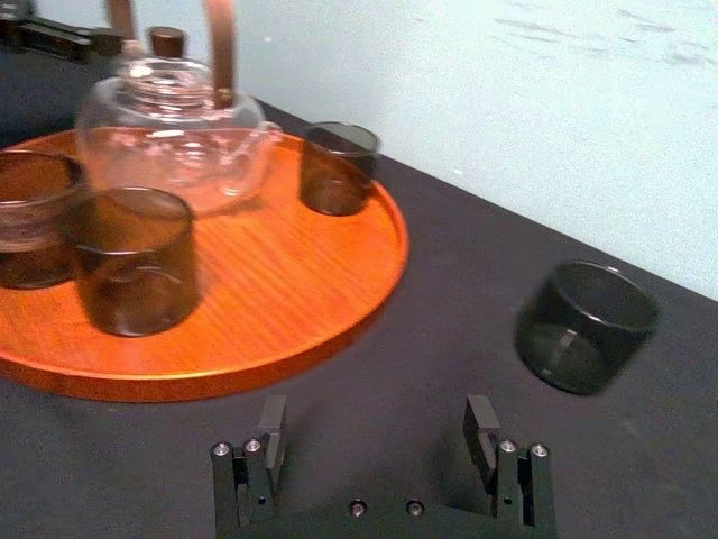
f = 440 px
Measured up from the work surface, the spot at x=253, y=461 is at 72 millimeters.
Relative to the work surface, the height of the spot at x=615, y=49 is 162 millimeters.
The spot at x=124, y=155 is 53 millimeters above the work surface.
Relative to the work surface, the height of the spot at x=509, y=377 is 0 millimeters.
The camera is 201 millimeters above the work surface.
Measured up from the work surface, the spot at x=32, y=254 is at 34 millimeters.
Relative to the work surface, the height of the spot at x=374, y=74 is 79 millimeters.
